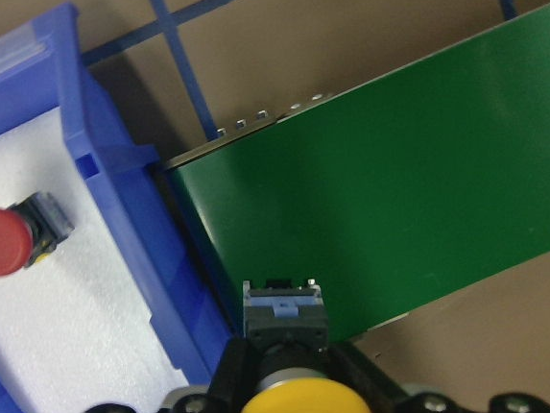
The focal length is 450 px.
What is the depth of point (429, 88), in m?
0.28
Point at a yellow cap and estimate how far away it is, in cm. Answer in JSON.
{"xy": [303, 404], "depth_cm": 11.5}
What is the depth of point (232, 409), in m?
0.11
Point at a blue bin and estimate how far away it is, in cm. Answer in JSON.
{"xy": [31, 72], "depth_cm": 28.1}
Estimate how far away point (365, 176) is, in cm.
28.3
